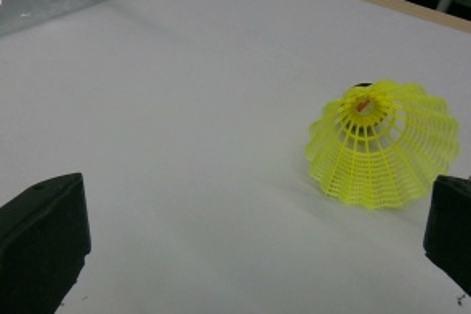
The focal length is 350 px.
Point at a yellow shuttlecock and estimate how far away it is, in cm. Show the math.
Position in the image: (382, 148)
Edge pixels: (382, 80), (382, 207)
Apparent size = 207 - 80 = 127 px
True size ~ 6.3 cm
Distance = focal length * true size / apparent size = 350 * 6.3 / 127 = 17.4 cm
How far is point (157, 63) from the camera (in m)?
0.26
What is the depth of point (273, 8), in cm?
33.2
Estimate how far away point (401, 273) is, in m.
0.15
